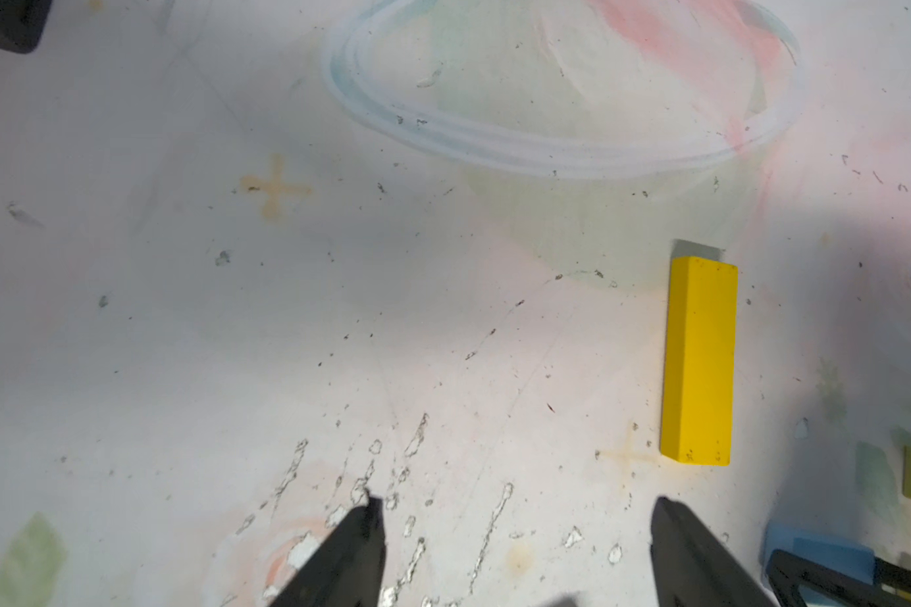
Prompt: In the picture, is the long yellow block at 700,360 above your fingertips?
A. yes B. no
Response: A. yes

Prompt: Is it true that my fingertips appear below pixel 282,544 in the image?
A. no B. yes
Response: A. no

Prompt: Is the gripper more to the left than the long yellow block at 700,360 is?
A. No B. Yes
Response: B. Yes

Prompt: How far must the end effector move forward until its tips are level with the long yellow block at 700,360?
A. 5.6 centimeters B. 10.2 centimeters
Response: B. 10.2 centimeters

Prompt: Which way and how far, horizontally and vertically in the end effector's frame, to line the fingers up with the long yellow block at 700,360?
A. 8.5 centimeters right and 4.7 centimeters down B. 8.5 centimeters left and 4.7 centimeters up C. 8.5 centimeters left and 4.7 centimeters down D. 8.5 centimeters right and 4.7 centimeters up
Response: A. 8.5 centimeters right and 4.7 centimeters down

